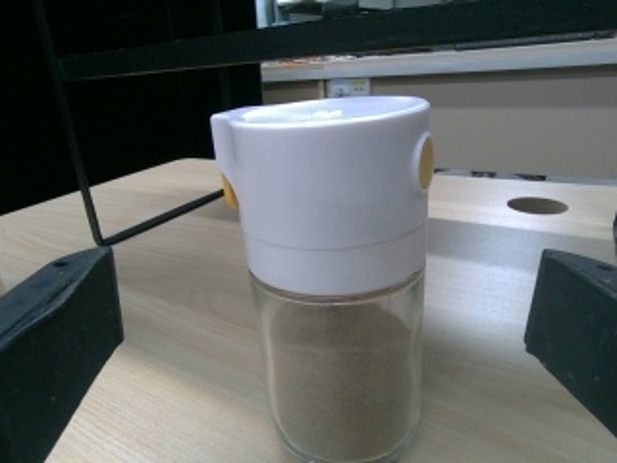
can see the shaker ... yes
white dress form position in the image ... not in the image
